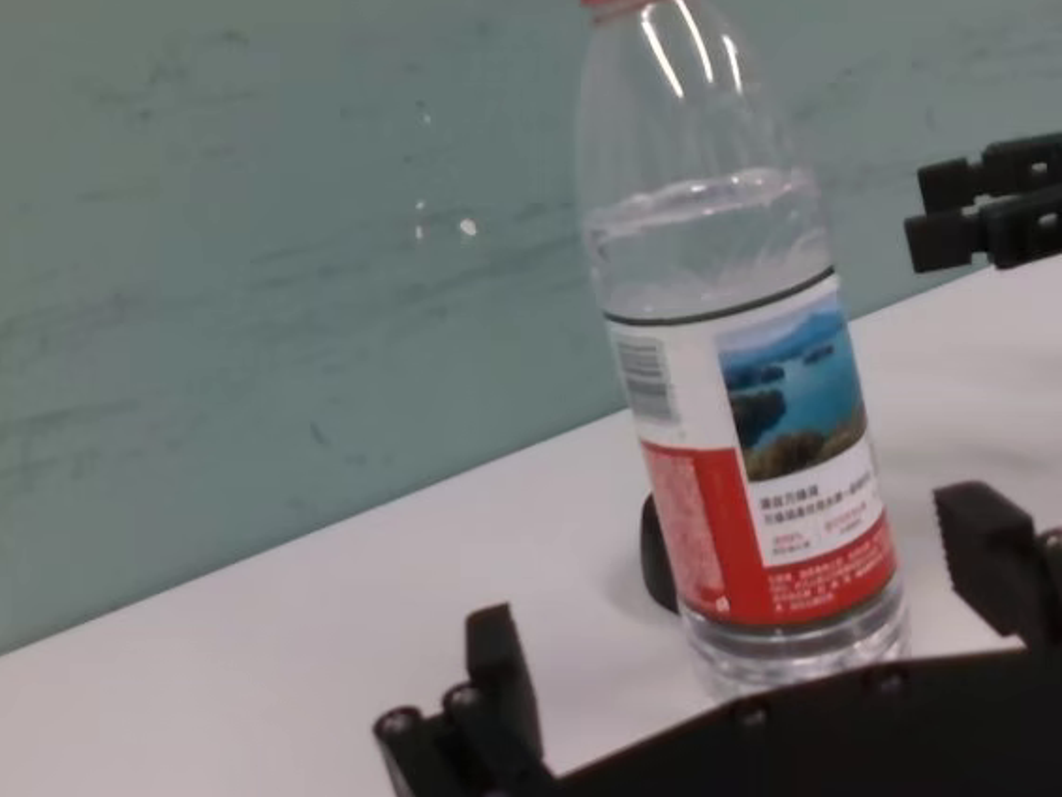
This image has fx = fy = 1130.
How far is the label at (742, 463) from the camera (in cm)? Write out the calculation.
Real size ≈ 5.7 cm
Edges: (654, 481), (867, 438)
Size in pixels = √((867 - 654)² + (481 - 438)²) = 217 px
Depth = focal length · real size / size in pixels = 1130 · 5.7 / 217 = 29.7 cm
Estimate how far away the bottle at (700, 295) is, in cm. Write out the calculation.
Real size ≈ 5.9 cm
Edges: (606, 317), (832, 266)
Size in pixels = √((832 - 606)² + (317 - 266)²) = 232 px
Depth = focal length · real size / size in pixels = 1130 · 5.9 / 232 = 28.7 cm
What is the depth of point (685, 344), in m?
0.287
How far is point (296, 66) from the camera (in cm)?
53.4
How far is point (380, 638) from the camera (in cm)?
44.2
